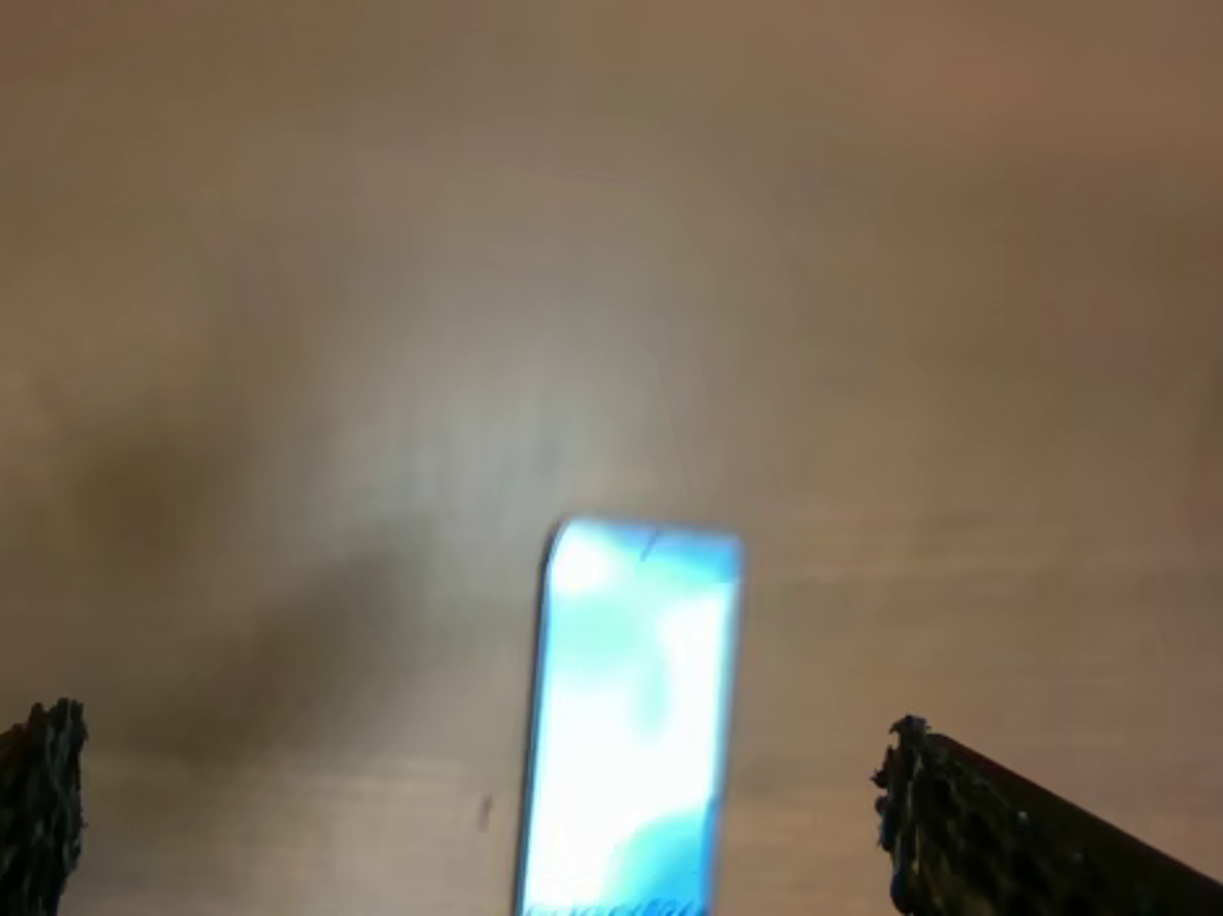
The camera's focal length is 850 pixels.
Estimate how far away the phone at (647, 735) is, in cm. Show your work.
Physical size ≈ 7.6 cm
Edge pixels: (533, 725), (724, 742)
Size in pixels = sqrt((724 - 533)^2 + (742 - 725)^2) = 192 px
Depth = focal length * physical size / size in pixels = 850 * 7.6 / 192 = 33.6 cm
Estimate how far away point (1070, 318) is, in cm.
37.7
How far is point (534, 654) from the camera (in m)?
0.323
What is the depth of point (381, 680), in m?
0.313
